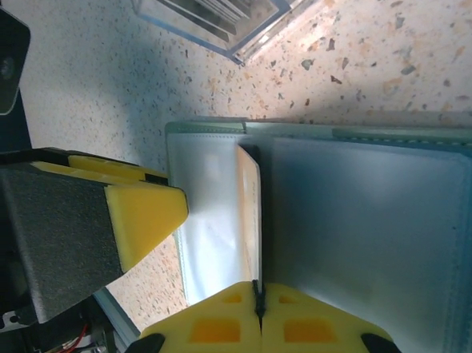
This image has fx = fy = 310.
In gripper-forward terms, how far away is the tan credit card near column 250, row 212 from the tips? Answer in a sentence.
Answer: The forward distance from the fingertips along the approach axis to the tan credit card near column 250, row 212 is 29 mm.
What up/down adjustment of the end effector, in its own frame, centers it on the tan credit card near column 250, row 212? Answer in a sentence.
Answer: Aligning the fingers with the tan credit card near column 250, row 212, as seen in the wrist camera, takes a vertical move of 13 mm up.
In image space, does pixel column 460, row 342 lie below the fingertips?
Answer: Yes.
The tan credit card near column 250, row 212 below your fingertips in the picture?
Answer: No.
